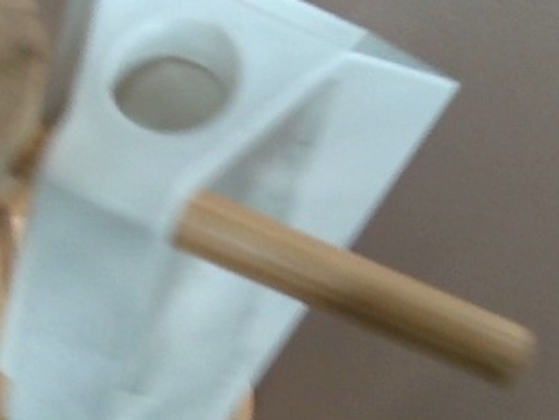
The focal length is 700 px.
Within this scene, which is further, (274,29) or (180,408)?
(180,408)

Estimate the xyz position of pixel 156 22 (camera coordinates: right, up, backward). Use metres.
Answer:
(-0.019, 0.029, -0.113)

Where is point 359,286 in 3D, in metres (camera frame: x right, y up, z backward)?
(0.011, -0.011, -0.095)

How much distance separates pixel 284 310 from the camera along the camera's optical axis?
0.508ft

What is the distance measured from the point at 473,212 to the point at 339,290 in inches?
13.96

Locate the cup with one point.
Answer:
[198, 257]

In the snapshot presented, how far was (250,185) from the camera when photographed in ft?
0.387

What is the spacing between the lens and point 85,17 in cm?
11.4

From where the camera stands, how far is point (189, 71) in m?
0.113

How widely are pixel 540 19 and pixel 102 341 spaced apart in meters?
0.412

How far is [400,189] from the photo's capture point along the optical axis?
0.416 meters

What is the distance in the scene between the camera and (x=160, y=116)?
0.110 meters

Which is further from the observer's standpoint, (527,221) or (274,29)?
(527,221)

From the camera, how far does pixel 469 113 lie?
17.07 inches

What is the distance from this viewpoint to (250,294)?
0.144 m

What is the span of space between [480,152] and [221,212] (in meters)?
0.362

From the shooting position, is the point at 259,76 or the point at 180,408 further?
the point at 180,408

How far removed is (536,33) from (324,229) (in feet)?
1.203
